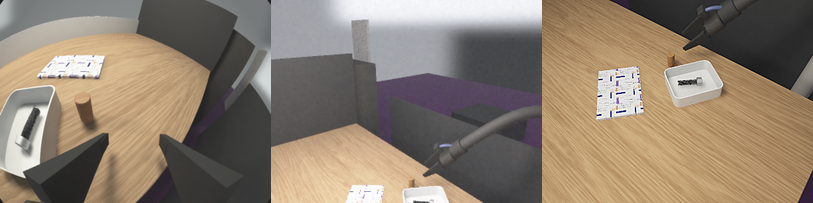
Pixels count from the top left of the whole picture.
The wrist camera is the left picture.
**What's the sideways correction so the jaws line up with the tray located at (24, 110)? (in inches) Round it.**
10 left

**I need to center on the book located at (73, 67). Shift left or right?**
left

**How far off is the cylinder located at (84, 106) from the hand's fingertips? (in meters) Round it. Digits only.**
0.09

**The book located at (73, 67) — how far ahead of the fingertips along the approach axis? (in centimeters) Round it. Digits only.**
15

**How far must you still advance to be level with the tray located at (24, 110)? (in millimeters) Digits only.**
13

